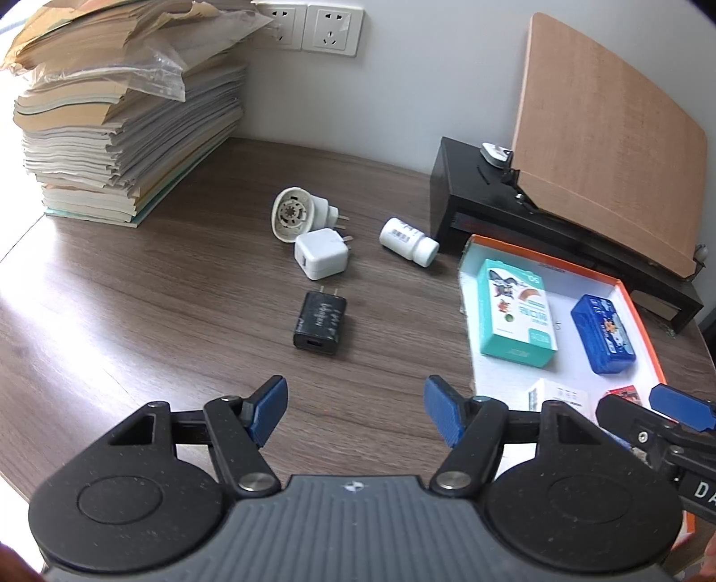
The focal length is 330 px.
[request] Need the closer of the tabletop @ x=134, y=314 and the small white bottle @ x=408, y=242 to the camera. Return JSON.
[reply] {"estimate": "tabletop"}
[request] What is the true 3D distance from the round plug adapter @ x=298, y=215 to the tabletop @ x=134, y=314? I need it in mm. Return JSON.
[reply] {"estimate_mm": 185}
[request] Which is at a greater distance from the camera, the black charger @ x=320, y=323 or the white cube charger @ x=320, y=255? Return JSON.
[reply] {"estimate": "white cube charger"}
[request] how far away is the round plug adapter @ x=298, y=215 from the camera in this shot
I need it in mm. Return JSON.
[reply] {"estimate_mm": 323}
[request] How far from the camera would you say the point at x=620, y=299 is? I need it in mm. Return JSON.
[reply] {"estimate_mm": 328}
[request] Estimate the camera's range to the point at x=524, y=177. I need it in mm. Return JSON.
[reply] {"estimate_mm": 313}
